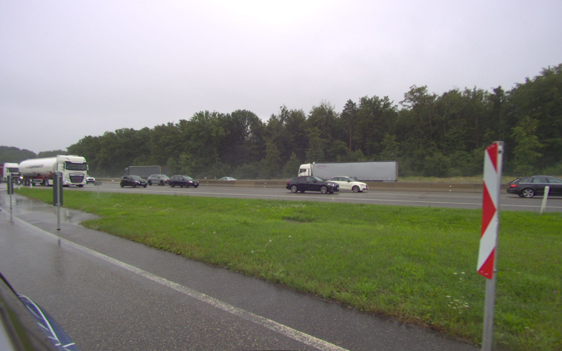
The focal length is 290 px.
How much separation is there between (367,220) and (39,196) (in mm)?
27123

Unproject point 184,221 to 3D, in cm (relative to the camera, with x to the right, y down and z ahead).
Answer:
(-289, 144, 914)

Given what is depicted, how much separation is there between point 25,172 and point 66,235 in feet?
149

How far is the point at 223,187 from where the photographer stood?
4213cm

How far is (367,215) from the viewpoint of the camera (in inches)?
431

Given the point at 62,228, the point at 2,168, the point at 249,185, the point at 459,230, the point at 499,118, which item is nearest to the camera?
the point at 459,230

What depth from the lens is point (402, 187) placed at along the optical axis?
98.5ft

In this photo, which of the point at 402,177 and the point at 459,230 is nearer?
the point at 459,230

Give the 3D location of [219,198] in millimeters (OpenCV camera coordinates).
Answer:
(-3395, 1378, 17354)

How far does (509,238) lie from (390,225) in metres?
3.20

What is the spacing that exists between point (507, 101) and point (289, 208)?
3204 inches

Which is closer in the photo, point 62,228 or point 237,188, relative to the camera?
point 62,228

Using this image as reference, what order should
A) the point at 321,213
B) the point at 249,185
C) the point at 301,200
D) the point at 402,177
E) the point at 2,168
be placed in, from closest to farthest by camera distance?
the point at 321,213 → the point at 301,200 → the point at 249,185 → the point at 402,177 → the point at 2,168

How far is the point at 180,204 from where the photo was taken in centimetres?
1628

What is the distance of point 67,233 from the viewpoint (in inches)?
324

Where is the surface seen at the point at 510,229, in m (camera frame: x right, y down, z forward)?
(6.64, 1.53, 8.31)

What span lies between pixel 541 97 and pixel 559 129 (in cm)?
1098

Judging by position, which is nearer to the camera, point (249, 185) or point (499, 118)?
point (249, 185)

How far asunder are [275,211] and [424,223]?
5.89 meters

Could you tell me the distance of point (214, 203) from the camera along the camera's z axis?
51.9 ft

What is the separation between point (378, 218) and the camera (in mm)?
10533

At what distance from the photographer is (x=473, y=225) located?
29.4 feet

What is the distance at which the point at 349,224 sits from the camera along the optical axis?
9.76 metres
